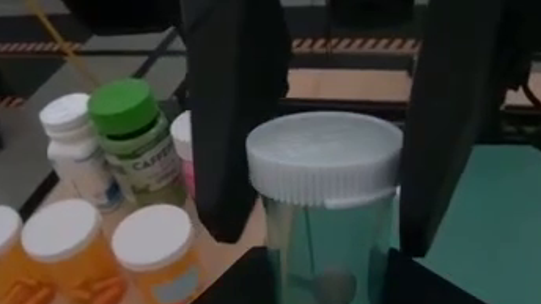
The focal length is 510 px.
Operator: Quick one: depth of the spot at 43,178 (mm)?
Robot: 2062 mm
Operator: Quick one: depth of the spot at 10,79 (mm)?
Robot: 2802 mm
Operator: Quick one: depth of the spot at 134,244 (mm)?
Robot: 278 mm
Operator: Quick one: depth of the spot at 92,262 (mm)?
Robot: 299 mm
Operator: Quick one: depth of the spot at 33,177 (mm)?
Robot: 2085 mm
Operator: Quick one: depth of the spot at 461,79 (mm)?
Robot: 74 mm
